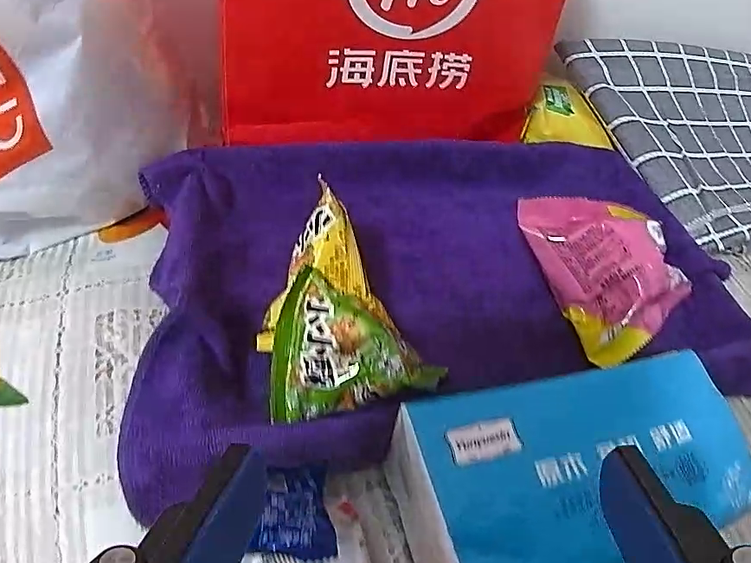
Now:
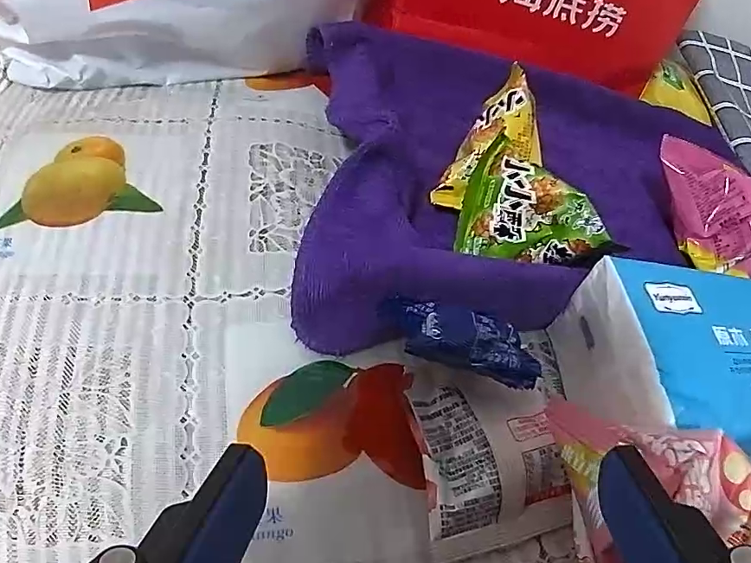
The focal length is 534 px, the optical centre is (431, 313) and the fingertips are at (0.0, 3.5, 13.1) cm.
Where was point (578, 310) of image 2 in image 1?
[396, 455]
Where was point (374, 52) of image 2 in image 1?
[200, 183]
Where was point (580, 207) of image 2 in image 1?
[380, 347]
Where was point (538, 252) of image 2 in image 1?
[357, 391]
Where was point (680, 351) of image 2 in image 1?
[486, 510]
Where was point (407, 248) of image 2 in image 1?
[202, 432]
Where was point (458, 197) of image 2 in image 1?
[274, 344]
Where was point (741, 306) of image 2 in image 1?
[583, 420]
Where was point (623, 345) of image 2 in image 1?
[425, 508]
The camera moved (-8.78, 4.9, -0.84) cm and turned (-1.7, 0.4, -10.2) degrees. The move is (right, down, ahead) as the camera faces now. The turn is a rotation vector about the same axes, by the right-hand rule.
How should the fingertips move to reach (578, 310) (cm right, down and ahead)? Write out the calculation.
In image 1: (396, 455)
Lens distortion: small
Without the rotation = (396, 455) rotated by (1.7, -0.4, 10.2) degrees = (370, 430)
Parallax in x = 370 - 578 = -208 px
Pixels from centre = 370 - 431 = -61 px
Depth = (focal length × move right - pixels from centre × move ahead) / parallax = (534 × (-8.78) - (-61) × (-0.84)) / (-208) = (-4688.52 - 51.24) / (-208) = -4739.76 / (-208) = 22.8 cm
Right of the camera = (x - centre x) × depth / focal length = (578 - 431) × 22.8 / 534 = 6.3 cm
Down from the camera = (y - centre y) × depth / focal length = (310 - 313) × 22.8 / 534 = -0.1 cm
From the fingertips = (right, down, depth) - fingertips = (6.3, -0.1, 22.8) - (0.0, 3.5, 13.1) = (6.3, -3.6, 9.7) cm
Between the fingers? no
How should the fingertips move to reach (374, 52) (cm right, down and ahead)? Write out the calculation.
In image 1: (200, 183)
Lens distortion: too large to triangulate
Estimated depth ≈ 30.0 cm
Right of the camera ≈ -3.5 cm
Down from the camera ≈ -16.1 cm
From the fingertips = (right, down, depth) - fingertips = (-3.5, -16.1, 30.0) - (0.0, 3.5, 13.1) = (-3.5, -19.6, 16.9) cm
Between the fingers? no
